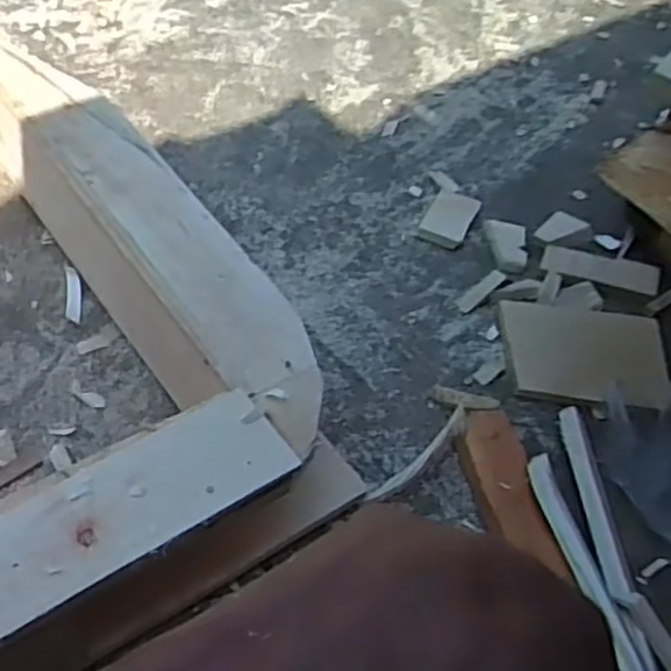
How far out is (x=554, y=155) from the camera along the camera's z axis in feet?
4.086

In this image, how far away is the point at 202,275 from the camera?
0.819 m

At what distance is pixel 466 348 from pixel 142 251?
42.5 centimetres

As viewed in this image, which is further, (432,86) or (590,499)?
(432,86)

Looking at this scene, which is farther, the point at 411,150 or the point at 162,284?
the point at 411,150

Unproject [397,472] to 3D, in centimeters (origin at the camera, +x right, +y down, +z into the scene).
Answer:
(6.7, 15.6, 87.6)

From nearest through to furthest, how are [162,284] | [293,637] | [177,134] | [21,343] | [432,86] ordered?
[293,637]
[162,284]
[21,343]
[177,134]
[432,86]

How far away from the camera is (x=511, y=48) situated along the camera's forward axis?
1.418 m

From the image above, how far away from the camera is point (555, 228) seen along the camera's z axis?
1.128 meters

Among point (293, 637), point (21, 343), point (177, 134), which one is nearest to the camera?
point (293, 637)

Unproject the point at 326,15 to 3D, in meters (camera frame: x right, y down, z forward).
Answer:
(-0.027, -0.535, 1.430)

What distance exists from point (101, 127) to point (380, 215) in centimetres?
40.1

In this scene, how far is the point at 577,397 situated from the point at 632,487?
127 mm

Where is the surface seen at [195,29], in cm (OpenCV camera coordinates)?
(-24.4, -51.0, 138.1)

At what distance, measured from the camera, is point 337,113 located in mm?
1278

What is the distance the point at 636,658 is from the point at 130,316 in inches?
25.54

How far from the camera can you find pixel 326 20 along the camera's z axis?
4.659 feet

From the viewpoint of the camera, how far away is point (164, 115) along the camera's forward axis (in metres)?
1.226

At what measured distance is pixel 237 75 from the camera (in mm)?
1310

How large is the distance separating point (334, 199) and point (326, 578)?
3.442 feet

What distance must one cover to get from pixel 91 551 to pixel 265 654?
0.511 meters

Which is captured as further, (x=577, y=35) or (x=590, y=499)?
(x=577, y=35)

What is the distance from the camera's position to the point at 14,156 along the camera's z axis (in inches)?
42.98
